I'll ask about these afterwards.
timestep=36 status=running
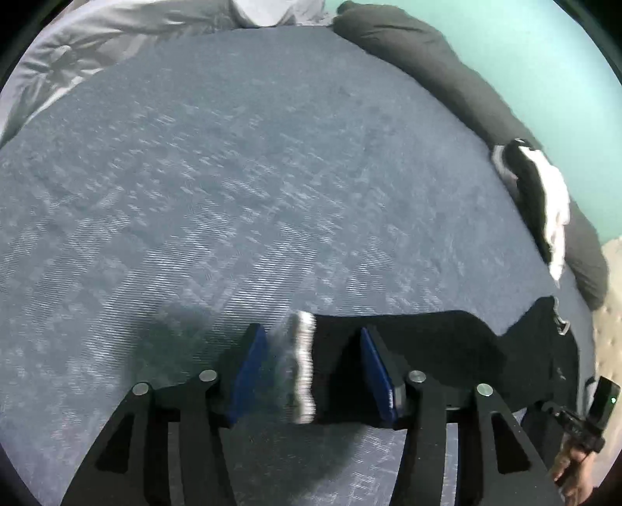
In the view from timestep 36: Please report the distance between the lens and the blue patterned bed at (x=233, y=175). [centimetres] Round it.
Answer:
around 16 cm
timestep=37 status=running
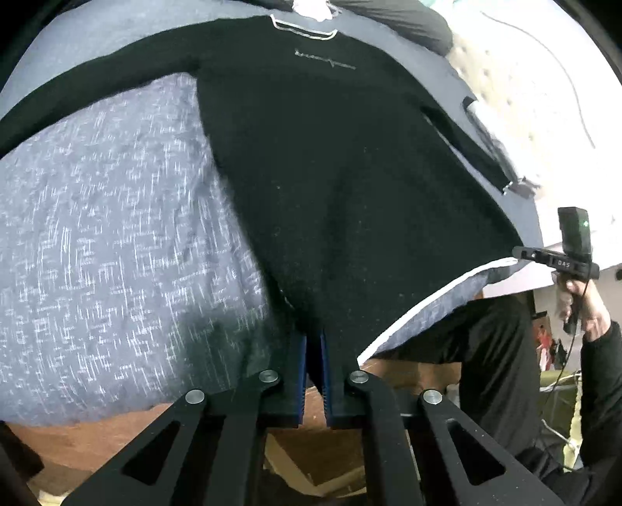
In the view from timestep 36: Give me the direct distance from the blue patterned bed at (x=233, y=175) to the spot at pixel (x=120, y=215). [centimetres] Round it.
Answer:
around 8 cm
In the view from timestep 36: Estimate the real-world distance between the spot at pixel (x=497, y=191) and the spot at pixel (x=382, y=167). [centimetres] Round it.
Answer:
around 40 cm
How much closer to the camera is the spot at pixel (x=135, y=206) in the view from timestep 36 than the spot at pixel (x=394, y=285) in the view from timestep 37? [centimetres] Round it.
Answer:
8 cm
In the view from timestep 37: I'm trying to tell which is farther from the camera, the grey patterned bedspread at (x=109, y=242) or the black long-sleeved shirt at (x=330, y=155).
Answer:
the black long-sleeved shirt
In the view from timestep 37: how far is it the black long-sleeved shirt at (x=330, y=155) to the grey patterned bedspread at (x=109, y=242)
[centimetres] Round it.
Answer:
around 24 cm
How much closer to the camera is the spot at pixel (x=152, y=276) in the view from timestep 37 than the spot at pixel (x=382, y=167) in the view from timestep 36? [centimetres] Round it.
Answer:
8 cm
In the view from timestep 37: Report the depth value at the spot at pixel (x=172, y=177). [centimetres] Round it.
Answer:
around 18 cm
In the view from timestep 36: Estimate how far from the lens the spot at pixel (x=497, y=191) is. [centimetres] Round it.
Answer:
around 41 cm
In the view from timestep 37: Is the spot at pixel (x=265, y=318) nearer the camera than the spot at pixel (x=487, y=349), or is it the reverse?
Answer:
the spot at pixel (x=265, y=318)
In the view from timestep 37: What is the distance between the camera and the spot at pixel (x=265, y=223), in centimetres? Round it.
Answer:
around 19 cm
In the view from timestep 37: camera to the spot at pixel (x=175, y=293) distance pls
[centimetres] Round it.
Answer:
around 16 cm
